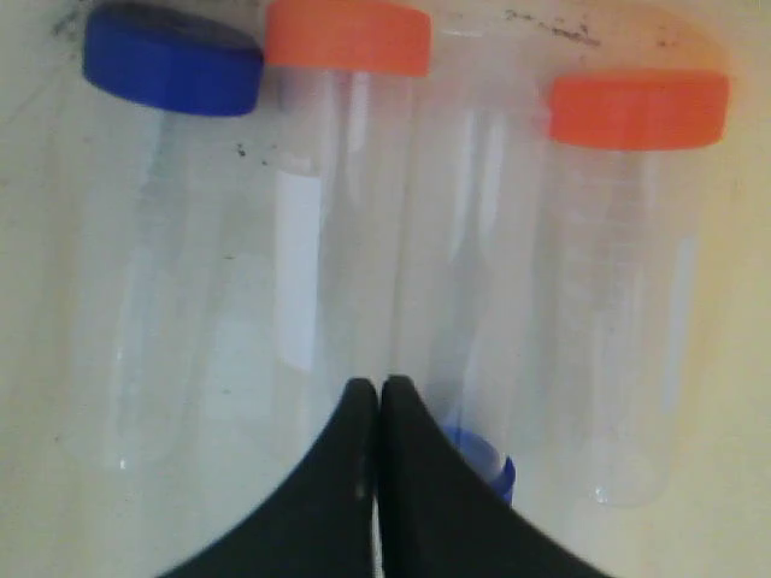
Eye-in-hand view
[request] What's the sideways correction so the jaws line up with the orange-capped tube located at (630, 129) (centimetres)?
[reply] Right 5.0 cm.
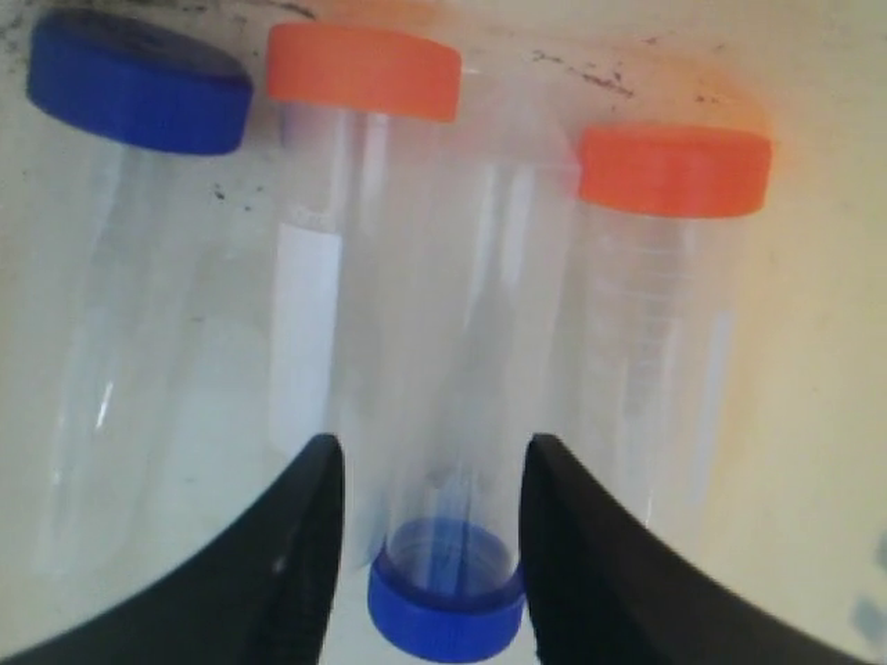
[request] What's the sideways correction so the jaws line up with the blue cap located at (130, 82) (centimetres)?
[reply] Left 4.7 cm.
